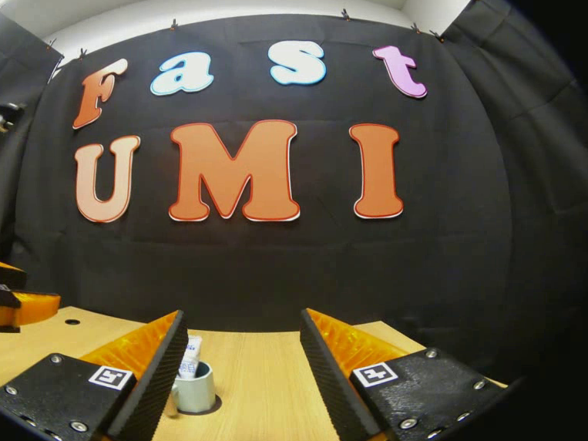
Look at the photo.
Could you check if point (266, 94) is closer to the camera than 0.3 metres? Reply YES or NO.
NO

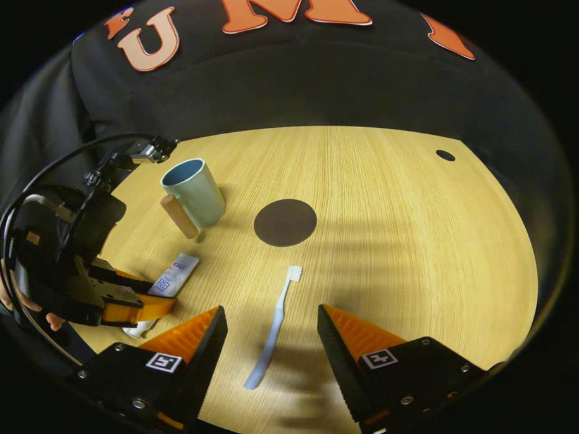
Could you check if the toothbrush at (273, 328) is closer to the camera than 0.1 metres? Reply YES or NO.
NO

